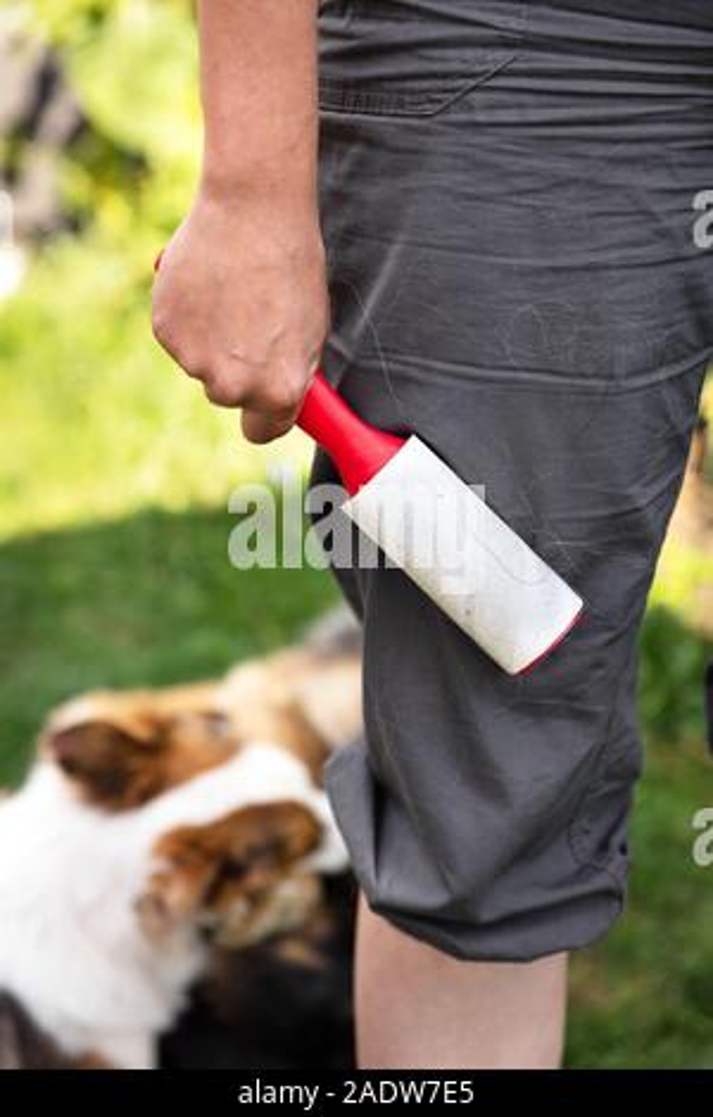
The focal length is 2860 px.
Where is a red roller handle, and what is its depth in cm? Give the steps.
Pixel: (341, 431)
Opposite edges: (162, 253), (379, 469)
Apparent size = sqrt((379 - 162)^2 + (469 - 253)^2) = 306 px
True size: about 12.1 cm
Depth = focal length * true size / apparent size = 2860 * 12.1 / 306 = 113.1 cm
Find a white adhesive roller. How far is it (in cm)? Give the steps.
Pixel: (443, 535)
Opposite edges: (305, 398), (552, 649)
Apparent size = sqrt((552 - 305)^2 + (649 - 398)^2) = 352 px
True size: about 14.0 cm
Depth = focal length * true size / apparent size = 2860 * 14.0 / 352 = 113.8 cm
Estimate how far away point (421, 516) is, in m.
1.12
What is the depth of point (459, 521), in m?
1.12
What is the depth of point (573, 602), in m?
1.14
